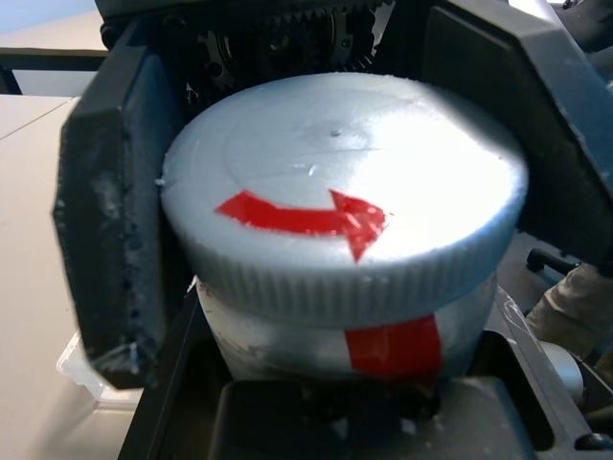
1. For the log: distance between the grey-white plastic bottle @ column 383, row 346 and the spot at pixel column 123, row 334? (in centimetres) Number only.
3.9
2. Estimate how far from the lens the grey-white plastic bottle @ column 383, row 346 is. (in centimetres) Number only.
6.1
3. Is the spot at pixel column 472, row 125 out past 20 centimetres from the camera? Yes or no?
no
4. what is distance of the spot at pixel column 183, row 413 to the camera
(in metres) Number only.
0.073
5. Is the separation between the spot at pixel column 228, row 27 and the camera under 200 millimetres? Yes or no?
yes
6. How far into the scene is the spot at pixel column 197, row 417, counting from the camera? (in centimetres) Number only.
7.8
